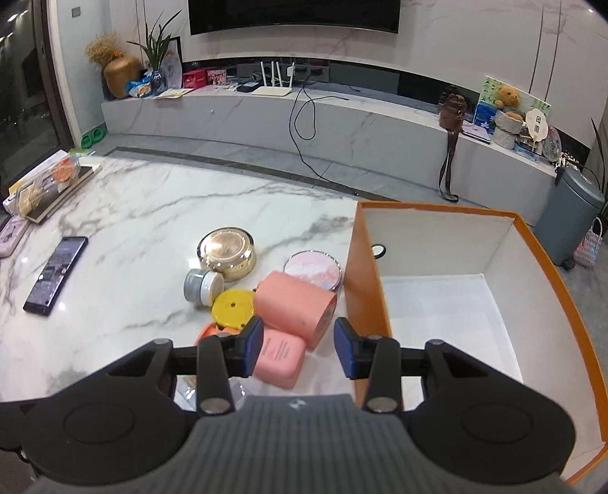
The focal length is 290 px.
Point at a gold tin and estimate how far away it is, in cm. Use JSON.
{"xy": [226, 253], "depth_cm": 34.5}
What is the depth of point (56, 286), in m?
0.32
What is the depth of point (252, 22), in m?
1.13
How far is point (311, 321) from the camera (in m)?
0.25
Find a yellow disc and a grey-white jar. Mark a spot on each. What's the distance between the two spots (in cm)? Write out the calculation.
Yellow disc: at (233, 307), depth ≈ 30.1 cm
Grey-white jar: at (201, 286), depth ≈ 29.7 cm
Gap in the image plane ≈ 4.1 cm
Depth gap = 30.1 - 29.7 = 0.4 cm
Straight-line distance = √(gap in the image plane² + depth gap²) = √(4.1² + 0.4²) = 4.1 cm
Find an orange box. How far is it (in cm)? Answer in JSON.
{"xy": [365, 274], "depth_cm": 23.4}
